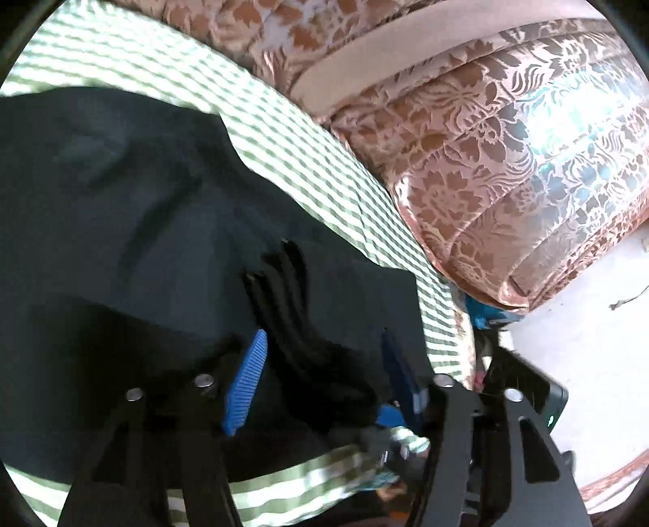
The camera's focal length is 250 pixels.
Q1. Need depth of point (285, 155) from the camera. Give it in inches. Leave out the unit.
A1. 11

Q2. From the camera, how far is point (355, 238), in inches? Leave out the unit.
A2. 14

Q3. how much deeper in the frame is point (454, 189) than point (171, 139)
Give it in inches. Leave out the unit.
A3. 14

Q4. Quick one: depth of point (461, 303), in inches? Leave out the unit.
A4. 30

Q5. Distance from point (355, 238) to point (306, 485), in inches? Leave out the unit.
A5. 12

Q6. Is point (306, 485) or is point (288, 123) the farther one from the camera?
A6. point (288, 123)

